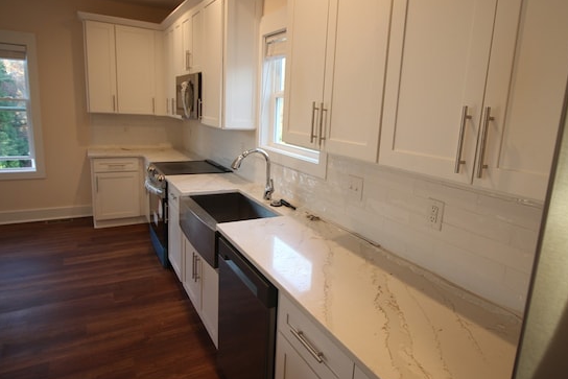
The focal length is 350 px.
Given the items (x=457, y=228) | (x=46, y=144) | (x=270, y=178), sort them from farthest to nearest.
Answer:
(x=46, y=144)
(x=270, y=178)
(x=457, y=228)

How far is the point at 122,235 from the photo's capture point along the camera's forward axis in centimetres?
407

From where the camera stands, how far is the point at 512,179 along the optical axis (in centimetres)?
81

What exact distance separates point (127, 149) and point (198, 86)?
1.94 meters

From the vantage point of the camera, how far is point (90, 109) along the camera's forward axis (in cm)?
419

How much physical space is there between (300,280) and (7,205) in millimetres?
4480

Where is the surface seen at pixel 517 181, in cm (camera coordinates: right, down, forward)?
(54, -2, 80)

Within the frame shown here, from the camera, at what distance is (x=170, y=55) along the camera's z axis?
3969 mm

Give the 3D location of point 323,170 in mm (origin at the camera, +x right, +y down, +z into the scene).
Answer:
(227, -110, 2011)

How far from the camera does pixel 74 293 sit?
2.85m

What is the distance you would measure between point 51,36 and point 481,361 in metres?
5.03

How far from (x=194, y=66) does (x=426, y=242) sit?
2.69 meters

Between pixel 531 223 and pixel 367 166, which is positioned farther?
pixel 367 166

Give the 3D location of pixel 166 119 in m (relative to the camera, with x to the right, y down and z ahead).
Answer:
(-1.61, -0.97, 4.89)

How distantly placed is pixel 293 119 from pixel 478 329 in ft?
3.78

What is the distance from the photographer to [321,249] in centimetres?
160

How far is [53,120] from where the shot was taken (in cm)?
430

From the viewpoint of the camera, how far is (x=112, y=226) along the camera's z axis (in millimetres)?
4346

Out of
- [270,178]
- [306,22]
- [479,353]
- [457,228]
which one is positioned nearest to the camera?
[479,353]

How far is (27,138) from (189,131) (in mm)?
1850

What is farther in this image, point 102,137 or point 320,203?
point 102,137

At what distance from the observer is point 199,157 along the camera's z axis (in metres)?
4.21

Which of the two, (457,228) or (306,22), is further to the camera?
(306,22)
